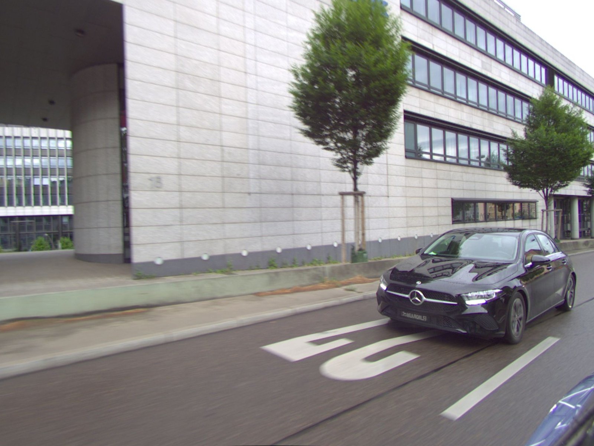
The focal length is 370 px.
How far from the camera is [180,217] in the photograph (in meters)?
11.1

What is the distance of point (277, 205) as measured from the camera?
1357cm

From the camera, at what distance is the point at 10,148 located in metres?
68.5

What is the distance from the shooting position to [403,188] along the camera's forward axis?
1869 centimetres

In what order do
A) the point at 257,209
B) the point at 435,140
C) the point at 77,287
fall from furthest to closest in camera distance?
the point at 435,140 > the point at 257,209 > the point at 77,287

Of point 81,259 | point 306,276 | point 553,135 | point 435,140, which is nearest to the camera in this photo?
point 306,276

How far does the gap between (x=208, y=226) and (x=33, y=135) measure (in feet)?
256

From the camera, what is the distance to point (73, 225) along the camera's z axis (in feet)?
49.2

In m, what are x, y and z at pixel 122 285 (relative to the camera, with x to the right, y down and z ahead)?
(-4.35, 1.52, 8.98)

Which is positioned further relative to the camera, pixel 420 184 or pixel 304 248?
pixel 420 184

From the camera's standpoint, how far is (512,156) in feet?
68.5

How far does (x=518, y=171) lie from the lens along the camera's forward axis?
69.1 ft

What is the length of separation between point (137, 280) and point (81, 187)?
697 cm

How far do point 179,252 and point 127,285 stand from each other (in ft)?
7.40

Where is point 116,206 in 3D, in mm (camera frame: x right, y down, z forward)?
(-6956, -610, 13785)

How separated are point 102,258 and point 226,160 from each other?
638 cm

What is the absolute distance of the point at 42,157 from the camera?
71.1m

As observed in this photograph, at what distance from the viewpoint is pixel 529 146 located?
64.8 ft

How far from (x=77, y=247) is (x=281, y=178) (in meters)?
9.01

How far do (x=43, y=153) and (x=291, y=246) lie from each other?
253ft

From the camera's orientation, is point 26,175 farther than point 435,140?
Yes

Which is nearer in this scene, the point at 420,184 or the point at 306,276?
the point at 306,276

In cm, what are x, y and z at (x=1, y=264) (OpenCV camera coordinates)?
(-1092, 147, 1301)
